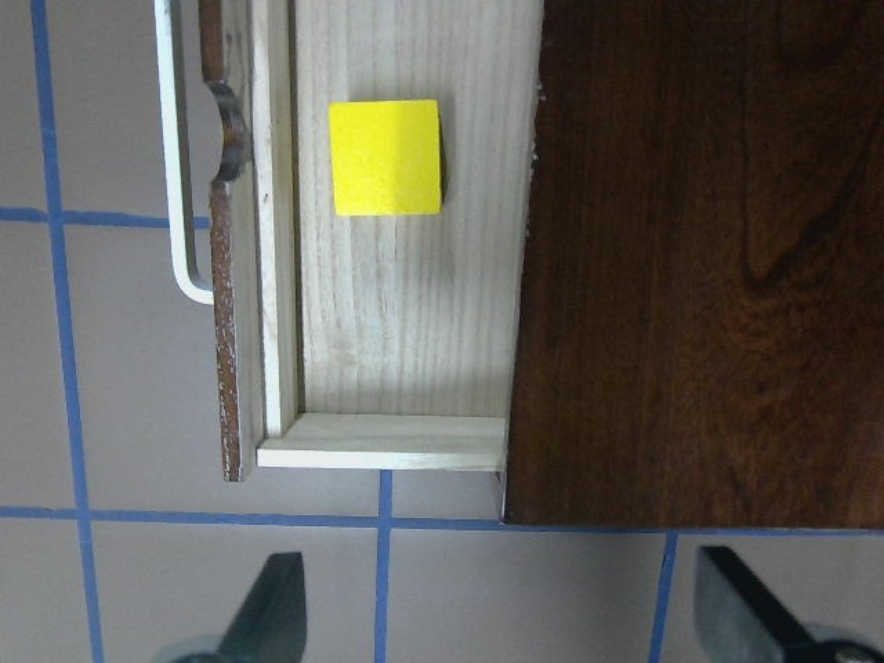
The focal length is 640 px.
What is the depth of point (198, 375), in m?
0.49
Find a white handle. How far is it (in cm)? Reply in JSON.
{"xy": [195, 286], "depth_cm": 32.3}
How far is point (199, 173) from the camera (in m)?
0.46
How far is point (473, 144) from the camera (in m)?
0.34
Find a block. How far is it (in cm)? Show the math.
Pixel: (384, 141)
Opposite edges: (384, 101), (387, 214)
Size in the image = sqrt((387 - 384)**2 + (214 - 101)**2) = 113 px
Real size ~ 4.9 cm
Distance = focal length * real size / size in the image = 640 * 4.9 / 113 = 27.8 cm
